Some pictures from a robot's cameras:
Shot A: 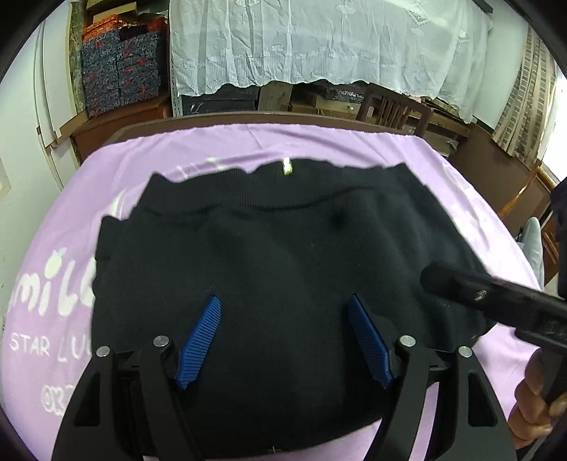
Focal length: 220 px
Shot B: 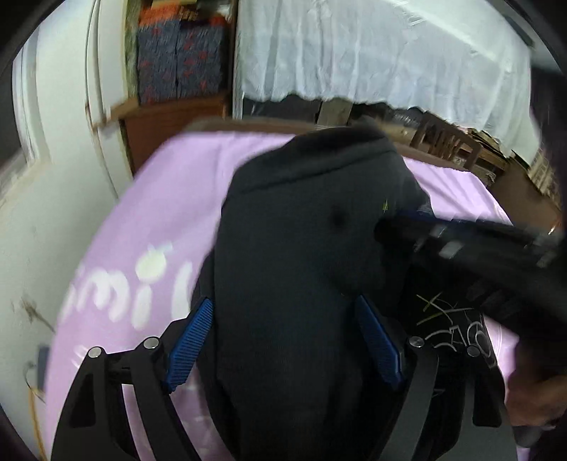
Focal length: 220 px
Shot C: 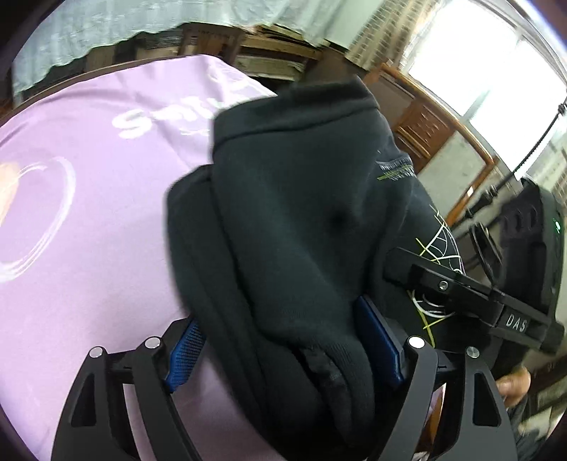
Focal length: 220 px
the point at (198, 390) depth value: 0.097 meters
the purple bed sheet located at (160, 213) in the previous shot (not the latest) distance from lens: 0.228 meters
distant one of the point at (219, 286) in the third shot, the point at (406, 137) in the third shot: the point at (406, 137) in the third shot
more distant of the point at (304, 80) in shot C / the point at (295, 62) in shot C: the point at (304, 80) in shot C
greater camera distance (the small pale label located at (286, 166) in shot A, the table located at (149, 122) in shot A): the table
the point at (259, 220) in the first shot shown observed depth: 0.153 meters
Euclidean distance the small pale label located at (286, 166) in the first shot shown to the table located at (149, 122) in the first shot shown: 0.434 meters
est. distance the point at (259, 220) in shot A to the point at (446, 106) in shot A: 1.502 meters
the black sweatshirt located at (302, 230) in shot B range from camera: 0.134 meters
